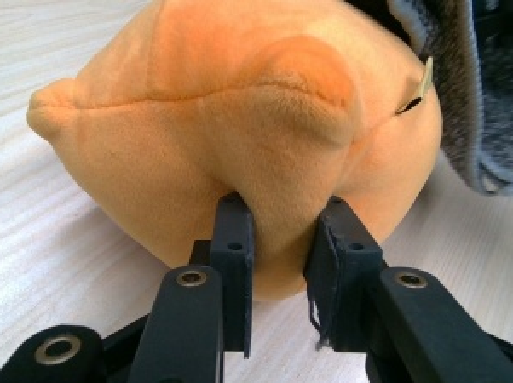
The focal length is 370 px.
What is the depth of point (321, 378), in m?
0.15
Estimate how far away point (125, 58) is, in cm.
9.8
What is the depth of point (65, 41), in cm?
21.8
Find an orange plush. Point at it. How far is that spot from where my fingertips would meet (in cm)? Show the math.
Where the fingertips would meet: at (278, 229), depth ≈ 11.4 cm
Orange plush: at (237, 97), depth ≈ 8.3 cm
Forward = object depth - fingertip depth = 8.3 - 11.4 = -3.1 cm
Right of the fingertips ≈ -1.2 cm
Down from the fingertips ≈ -3.1 cm
Distance = sqrt(forward^2 + right^2 + down^2) = sqrt((-3.1)^2 + (-1.2)^2 + (-3.1)^2) = 4.5 cm
